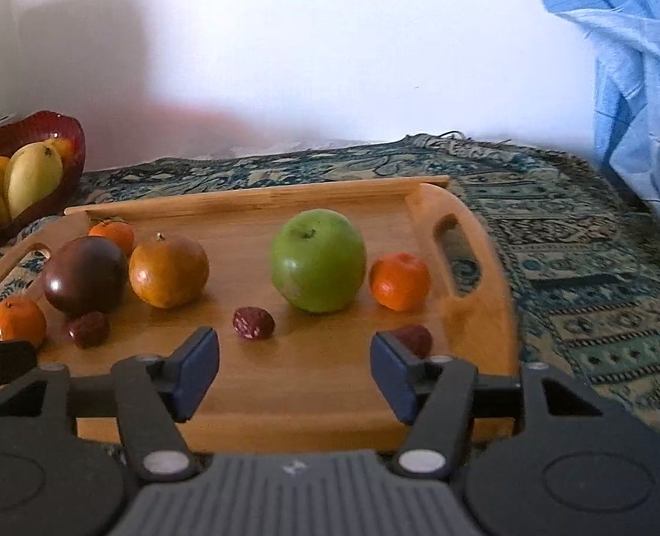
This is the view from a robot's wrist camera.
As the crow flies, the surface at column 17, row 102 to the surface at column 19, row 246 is 0.510 m.
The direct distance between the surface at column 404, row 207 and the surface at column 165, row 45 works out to 0.466 m.
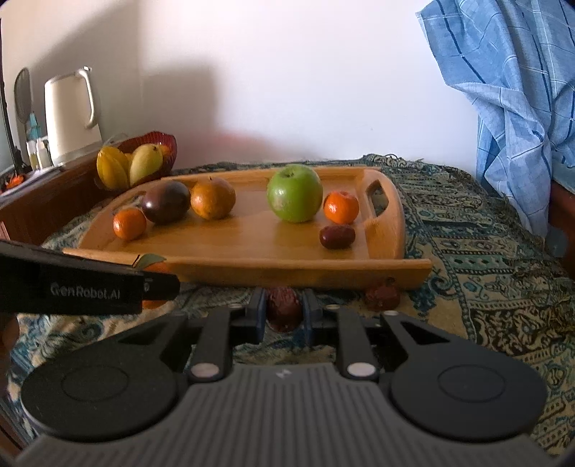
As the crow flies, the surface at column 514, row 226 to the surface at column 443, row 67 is 0.403 m.
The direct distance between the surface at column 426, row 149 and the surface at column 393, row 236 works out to 0.529 m.
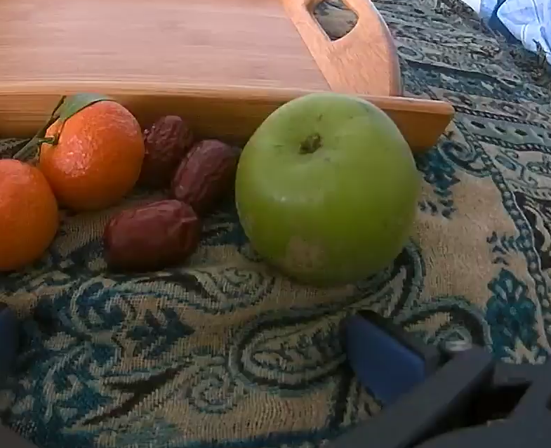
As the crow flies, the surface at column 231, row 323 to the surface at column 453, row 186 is 0.124 m.
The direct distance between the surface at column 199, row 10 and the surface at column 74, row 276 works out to 0.242 m.
